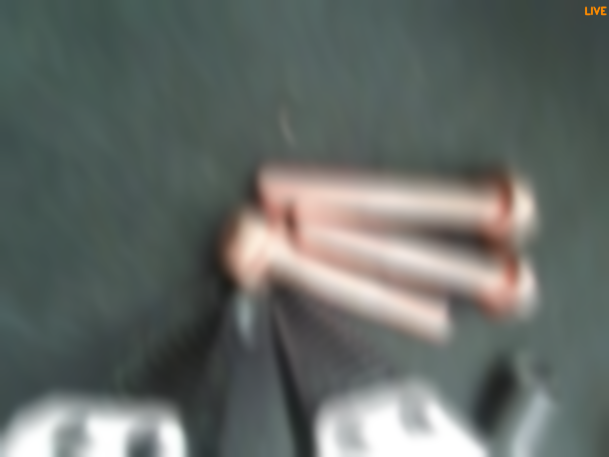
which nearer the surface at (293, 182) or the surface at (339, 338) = the surface at (339, 338)
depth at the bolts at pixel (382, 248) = 0.14 m
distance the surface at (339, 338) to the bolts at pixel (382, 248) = 0.05 m
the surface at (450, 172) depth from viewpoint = 0.15 m
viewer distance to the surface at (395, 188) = 0.14 m
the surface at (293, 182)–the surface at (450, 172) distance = 0.06 m
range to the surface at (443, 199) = 0.14 m
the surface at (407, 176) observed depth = 0.15 m
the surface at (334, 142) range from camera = 0.14 m
